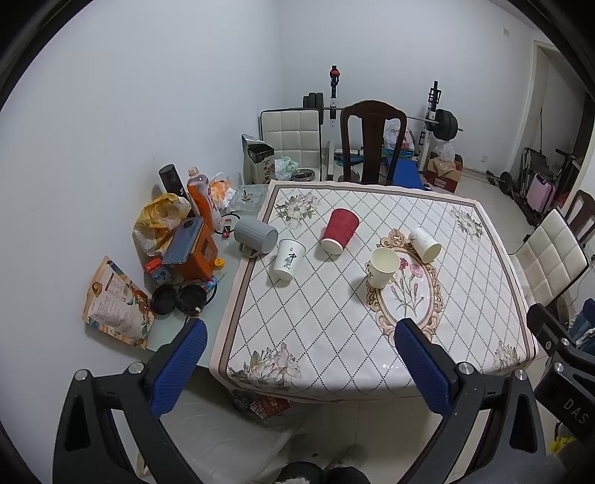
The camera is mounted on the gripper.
point (129, 328) depth estimate ... 42 cm
true distance point (396, 93) to point (276, 212) ... 210 cm
point (472, 316)/point (465, 98) closer to camera ... Point (472, 316)
true distance point (335, 275) to point (129, 328) ... 55 cm
